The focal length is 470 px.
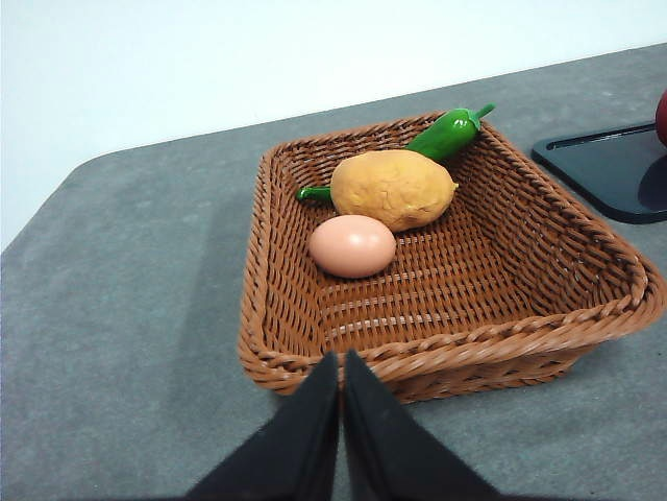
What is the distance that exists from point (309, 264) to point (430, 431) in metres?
0.147

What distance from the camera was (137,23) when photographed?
2.021ft

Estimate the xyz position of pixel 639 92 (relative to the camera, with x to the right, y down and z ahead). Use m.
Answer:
(0.368, -0.196, 0.586)

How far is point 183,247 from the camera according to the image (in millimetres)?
430

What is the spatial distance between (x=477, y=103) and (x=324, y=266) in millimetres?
427

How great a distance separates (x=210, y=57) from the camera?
2.138 ft

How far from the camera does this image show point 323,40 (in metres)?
0.664

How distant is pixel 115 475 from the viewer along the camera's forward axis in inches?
9.54

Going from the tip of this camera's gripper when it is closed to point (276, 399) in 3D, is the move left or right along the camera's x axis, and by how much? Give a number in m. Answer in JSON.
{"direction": "left", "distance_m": 0.038}

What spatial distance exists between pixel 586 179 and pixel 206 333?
340mm

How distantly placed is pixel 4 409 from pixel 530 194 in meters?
0.357

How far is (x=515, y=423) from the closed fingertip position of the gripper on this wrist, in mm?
150

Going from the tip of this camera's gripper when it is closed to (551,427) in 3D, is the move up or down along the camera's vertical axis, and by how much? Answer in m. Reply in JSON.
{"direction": "down", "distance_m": 0.055}

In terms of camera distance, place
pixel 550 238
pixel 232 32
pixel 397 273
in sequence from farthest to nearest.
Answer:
pixel 232 32
pixel 397 273
pixel 550 238

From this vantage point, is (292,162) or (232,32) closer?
(292,162)

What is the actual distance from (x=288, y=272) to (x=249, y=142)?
39.6 cm

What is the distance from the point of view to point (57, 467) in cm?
25.1

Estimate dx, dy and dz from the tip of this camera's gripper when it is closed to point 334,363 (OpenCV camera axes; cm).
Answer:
(-0.3, -0.3, -1.0)

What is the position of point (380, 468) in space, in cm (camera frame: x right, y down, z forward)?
(0.6, 3.3, 7.3)

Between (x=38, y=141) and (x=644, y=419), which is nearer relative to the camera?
(x=644, y=419)

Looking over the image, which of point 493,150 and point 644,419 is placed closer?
point 644,419

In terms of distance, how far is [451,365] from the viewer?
0.648 ft

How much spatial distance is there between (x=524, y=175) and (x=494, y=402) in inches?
6.05

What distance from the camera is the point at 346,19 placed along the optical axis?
0.656 m

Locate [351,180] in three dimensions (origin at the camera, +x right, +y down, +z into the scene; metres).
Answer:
(0.008, -0.053, 0.351)

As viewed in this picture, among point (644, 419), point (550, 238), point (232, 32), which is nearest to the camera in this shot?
point (644, 419)

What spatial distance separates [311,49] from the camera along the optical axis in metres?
0.668
